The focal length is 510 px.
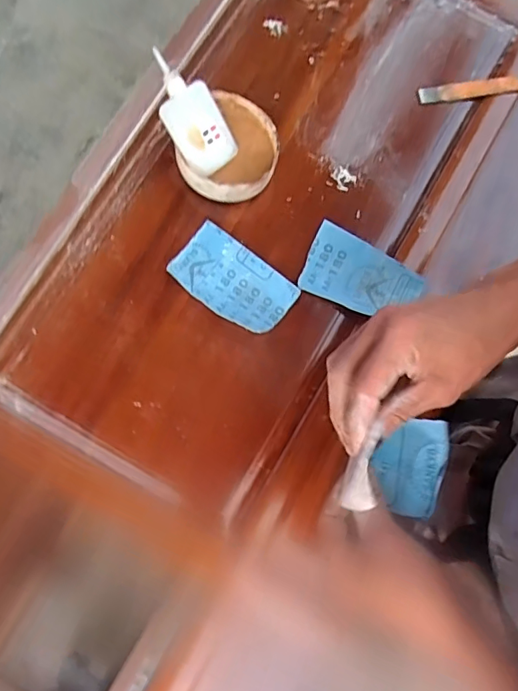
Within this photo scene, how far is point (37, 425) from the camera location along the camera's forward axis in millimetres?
462

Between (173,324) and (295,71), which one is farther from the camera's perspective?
(295,71)

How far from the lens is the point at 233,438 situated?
47.1 cm

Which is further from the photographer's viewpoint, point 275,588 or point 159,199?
point 159,199

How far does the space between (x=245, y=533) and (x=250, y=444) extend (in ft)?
0.26

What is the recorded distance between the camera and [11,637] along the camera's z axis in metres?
1.17

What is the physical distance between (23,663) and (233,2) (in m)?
1.41

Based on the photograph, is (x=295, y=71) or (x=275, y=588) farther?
(x=295, y=71)

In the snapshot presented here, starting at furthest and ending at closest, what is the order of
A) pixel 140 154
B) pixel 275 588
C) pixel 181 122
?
1. pixel 140 154
2. pixel 181 122
3. pixel 275 588

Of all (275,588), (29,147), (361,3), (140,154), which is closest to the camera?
(275,588)

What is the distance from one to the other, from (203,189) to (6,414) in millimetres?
282

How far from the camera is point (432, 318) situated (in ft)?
1.10

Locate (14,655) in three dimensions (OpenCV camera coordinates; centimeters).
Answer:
(-58.9, 74.7, 117.8)

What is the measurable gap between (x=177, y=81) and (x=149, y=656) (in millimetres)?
1309

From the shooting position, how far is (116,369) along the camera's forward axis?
47.5cm

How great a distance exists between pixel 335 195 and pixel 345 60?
0.541 feet

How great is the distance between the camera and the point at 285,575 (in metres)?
0.43

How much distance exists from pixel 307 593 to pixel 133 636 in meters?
1.11

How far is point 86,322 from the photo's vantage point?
0.49m

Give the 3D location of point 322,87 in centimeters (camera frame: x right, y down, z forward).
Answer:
(6.8, -27.8, 57.0)

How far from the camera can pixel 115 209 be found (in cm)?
51.9

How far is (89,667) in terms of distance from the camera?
49.44 inches

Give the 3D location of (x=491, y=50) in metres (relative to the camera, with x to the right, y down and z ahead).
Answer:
(0.259, -0.327, 0.592)
